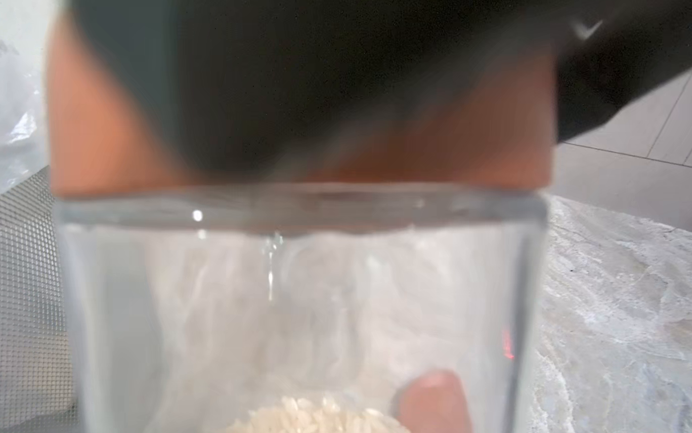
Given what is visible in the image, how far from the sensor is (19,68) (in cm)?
17.4

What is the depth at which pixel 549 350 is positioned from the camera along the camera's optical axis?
0.335m

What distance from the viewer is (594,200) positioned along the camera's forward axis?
59.5 cm

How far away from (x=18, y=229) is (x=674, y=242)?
66.1 centimetres

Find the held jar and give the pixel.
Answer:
(300, 299)

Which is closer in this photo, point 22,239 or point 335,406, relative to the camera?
point 335,406

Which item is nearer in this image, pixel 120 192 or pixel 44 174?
pixel 120 192

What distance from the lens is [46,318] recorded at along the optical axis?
0.738 feet

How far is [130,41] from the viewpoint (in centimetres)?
4.4

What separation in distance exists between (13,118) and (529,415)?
1.324 feet

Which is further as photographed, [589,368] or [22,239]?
[589,368]

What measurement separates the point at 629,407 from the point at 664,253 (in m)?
0.235

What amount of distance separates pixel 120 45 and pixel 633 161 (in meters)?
0.675

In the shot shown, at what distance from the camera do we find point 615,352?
1.097 ft

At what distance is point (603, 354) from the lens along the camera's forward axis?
33.3 cm

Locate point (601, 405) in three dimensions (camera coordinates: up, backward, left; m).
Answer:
(-0.150, -0.291, -0.212)

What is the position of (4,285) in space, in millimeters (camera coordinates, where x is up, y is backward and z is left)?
(-40, -190, 218)

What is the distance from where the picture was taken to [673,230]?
0.479 m
